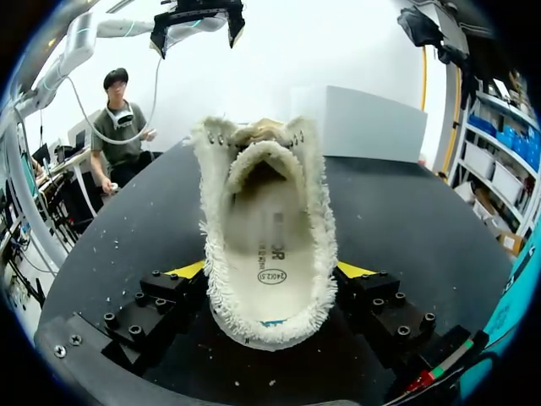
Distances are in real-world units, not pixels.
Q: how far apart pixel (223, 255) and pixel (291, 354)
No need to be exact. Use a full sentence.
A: The segment joining pixel (223, 255) and pixel (291, 354) has a length of 72 mm.
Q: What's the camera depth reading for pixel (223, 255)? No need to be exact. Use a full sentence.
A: Relative to the camera, pixel (223, 255) sits at a depth of 90 mm.
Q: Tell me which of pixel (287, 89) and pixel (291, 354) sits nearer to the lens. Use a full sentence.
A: Comparing pixel (287, 89) and pixel (291, 354), the smaller distance from the camera belongs to pixel (291, 354).
